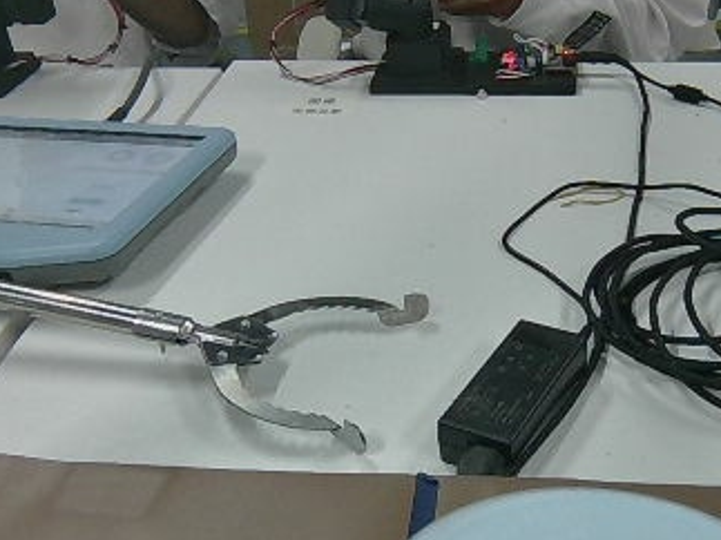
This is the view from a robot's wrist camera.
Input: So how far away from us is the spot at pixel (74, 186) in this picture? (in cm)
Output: 81.9cm
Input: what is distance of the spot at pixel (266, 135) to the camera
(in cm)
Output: 95.1cm
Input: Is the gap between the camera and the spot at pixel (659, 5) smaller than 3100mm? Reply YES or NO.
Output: YES
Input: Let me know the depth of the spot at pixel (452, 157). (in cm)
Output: 88.4cm
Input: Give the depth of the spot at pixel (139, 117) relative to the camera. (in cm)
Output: 100.8cm
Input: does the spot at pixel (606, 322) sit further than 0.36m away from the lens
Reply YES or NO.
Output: YES
